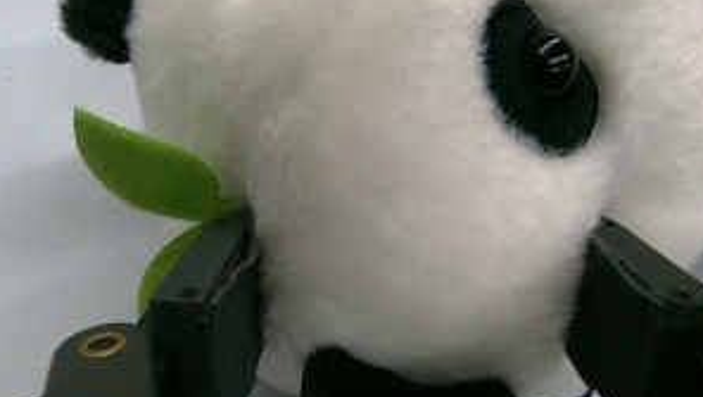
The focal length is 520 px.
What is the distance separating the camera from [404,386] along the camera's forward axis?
9.9 cm

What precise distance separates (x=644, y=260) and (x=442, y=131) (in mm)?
37

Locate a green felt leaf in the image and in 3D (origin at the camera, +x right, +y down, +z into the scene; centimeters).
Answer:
(146, 172), at (-3.3, -0.4, 8.3)

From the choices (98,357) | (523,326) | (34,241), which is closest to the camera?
(98,357)

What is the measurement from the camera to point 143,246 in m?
0.144

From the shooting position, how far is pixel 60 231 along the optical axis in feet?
0.457

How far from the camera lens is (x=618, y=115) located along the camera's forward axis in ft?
0.318

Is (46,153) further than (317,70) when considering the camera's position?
Yes

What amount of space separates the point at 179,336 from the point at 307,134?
4.2cm

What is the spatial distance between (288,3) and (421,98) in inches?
1.15

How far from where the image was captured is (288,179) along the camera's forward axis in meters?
0.097

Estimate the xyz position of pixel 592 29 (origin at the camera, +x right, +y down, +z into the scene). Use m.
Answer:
(0.043, -0.030, 0.093)

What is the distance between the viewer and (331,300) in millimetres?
100

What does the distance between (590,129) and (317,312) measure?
64mm

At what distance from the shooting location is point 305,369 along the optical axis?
0.309ft

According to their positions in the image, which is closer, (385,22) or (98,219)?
(385,22)

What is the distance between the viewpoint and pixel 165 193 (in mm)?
87

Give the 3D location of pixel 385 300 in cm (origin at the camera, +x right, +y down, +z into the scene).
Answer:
(0.6, 1.9, 9.6)
